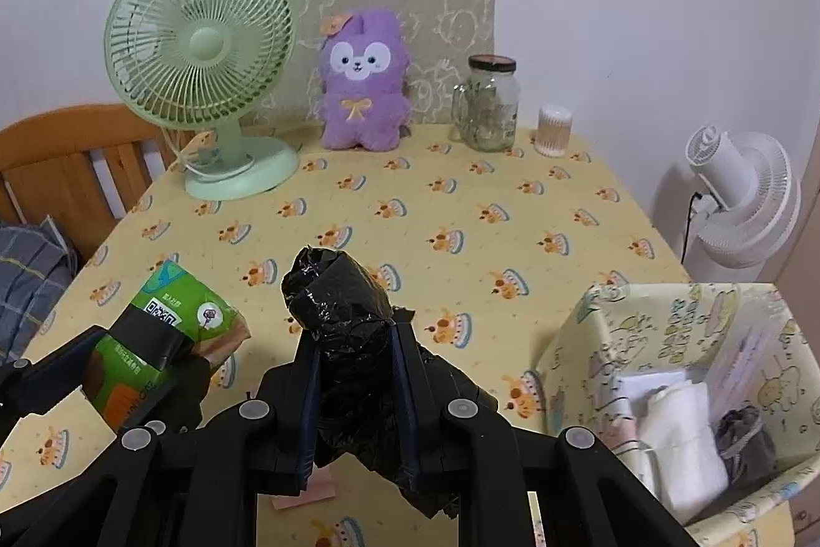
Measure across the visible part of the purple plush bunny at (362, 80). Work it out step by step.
Physical size ≈ 11.7 cm
Edges: (324, 81), (403, 79)
Apparent size = sqrt((403 - 324)^2 + (81 - 79)^2) = 79 px
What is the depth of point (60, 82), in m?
0.619
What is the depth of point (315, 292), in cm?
10.4
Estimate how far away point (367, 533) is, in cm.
17.6
